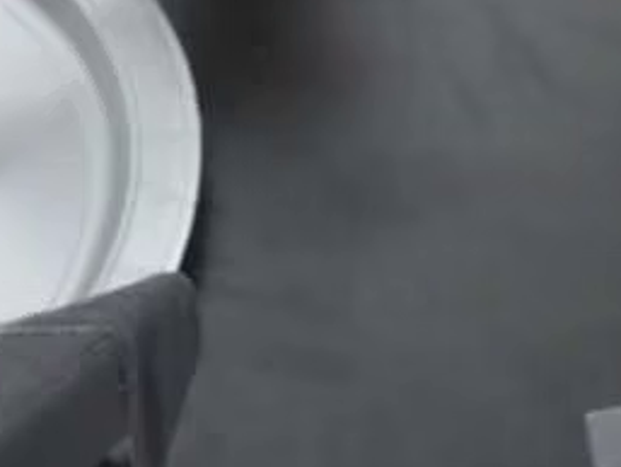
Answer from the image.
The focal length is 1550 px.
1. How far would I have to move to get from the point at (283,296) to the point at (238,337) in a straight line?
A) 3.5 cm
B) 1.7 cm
B
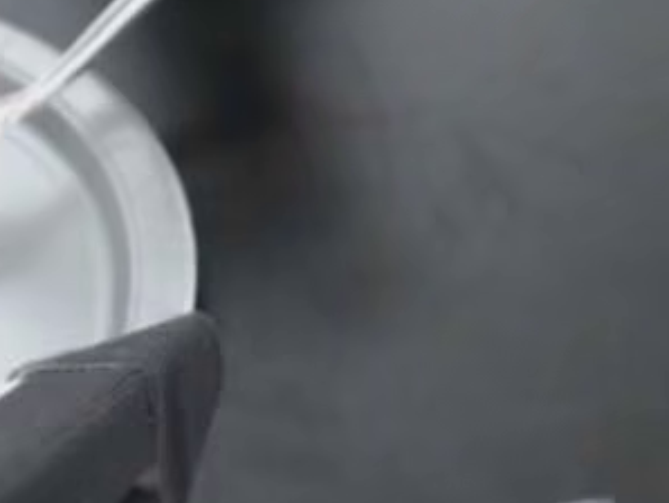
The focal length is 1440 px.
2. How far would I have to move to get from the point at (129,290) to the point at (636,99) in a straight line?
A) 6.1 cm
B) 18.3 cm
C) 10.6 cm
B
